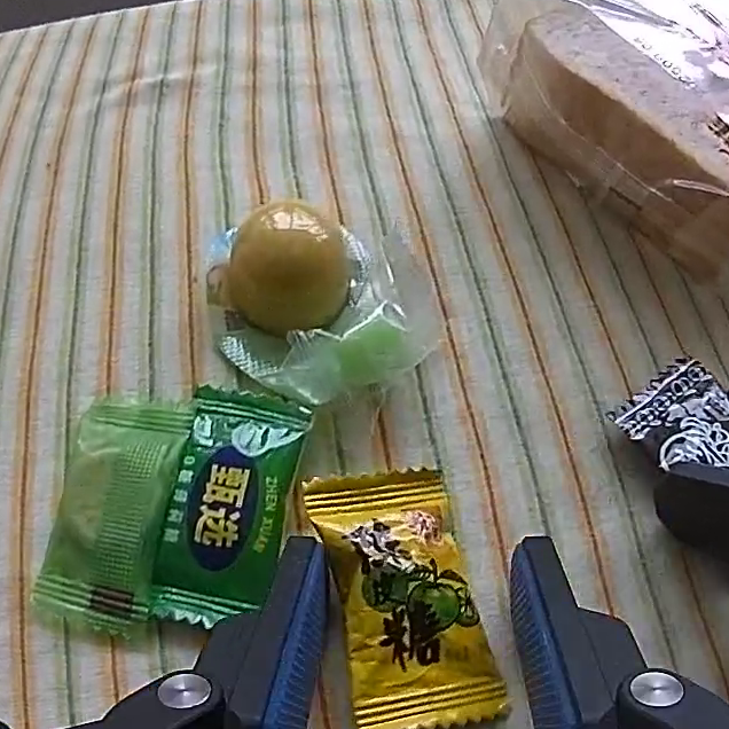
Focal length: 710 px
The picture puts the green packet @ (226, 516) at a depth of 12.3 cm.
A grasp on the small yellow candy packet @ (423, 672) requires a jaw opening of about 2.2 cm.
